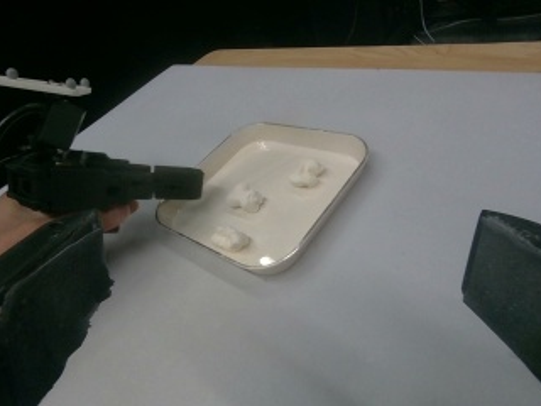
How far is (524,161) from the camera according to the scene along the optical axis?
0.265 meters

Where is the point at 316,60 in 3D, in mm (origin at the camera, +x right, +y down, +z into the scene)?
(66, -206, 535)

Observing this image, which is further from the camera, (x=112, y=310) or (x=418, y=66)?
(x=418, y=66)

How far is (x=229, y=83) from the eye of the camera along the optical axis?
52.4 centimetres

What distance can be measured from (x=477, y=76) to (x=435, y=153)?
11.6 cm

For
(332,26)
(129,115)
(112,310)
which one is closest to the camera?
(112,310)

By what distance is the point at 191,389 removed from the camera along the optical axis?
0.213m

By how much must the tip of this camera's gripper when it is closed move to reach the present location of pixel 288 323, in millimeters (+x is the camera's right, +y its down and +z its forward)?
(9, 68, 114)

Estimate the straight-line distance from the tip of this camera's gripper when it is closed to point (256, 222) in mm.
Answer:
185

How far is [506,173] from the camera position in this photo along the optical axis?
26.2 cm

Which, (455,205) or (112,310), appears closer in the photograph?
(455,205)

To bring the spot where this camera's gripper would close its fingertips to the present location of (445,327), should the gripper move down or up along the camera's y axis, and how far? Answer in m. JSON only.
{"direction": "down", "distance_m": 0.059}

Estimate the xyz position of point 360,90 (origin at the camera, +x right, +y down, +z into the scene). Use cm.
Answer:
(9.6, -12.0, 40.0)

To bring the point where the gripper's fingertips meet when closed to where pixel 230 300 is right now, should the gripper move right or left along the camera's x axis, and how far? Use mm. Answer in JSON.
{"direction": "left", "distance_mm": 29}

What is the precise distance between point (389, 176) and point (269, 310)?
141 mm

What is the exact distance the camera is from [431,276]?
0.223m

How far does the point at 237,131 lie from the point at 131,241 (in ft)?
0.498

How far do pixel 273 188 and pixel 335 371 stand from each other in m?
0.163

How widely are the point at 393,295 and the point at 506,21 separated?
1890mm

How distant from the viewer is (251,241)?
28.5 cm

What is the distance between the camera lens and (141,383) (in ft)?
0.742

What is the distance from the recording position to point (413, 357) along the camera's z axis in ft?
0.634

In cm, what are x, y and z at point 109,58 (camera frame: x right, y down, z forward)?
(-45.4, -40.7, 100.0)

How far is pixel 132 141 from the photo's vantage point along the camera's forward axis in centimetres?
48.5

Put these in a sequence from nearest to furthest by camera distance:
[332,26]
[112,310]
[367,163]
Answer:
[112,310]
[367,163]
[332,26]

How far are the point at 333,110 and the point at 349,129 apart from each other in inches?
1.68
